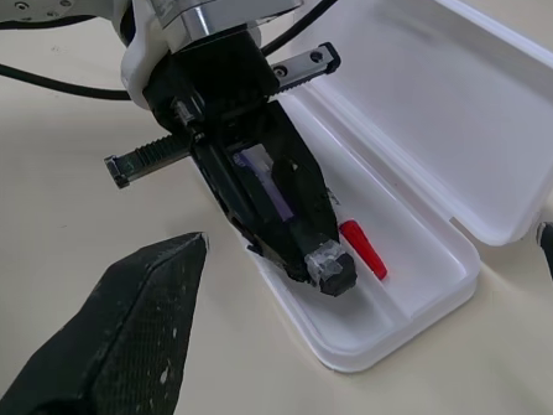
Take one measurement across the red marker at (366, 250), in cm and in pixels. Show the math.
Physical size ~ 3.3 cm
Edges: (344, 222), (386, 275)
Size in the image = sqrt((386 - 344)**2 + (275 - 222)**2) = 68 px
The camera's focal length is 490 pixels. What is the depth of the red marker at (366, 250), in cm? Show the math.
Distance = focal length * physical size / size in the image = 490 * 3.3 / 68 = 23.8 cm
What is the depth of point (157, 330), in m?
0.08
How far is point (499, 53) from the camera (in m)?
0.21
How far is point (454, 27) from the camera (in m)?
0.22
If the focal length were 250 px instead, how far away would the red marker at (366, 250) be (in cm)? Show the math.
Distance = focal length * physical size / size in the image = 250 * 3.3 / 68 = 12.1 cm
